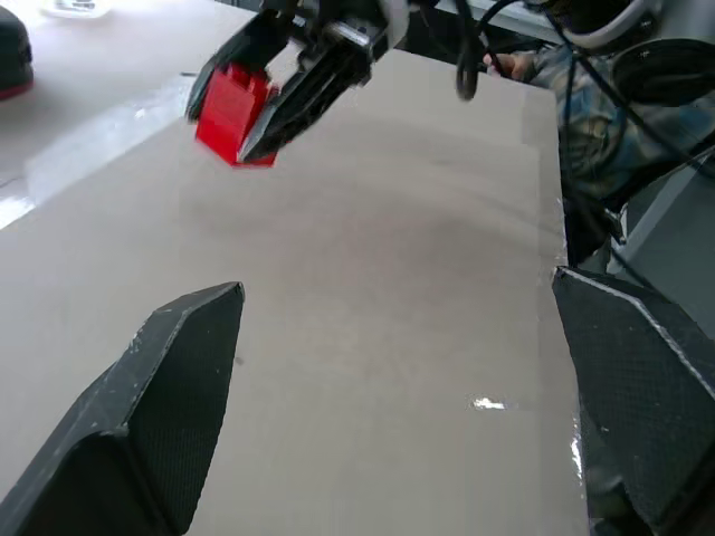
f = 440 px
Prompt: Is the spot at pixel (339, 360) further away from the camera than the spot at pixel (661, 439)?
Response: Yes.

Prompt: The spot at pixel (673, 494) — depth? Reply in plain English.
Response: I'd estimate 62 millimeters.

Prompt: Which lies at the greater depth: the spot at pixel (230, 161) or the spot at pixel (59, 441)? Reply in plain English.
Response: The spot at pixel (230, 161) is deeper.

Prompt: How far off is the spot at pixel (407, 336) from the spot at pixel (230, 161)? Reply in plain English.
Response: Estimated: 135 millimeters.

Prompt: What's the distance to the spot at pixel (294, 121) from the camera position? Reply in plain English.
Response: Looks like 238 millimeters.

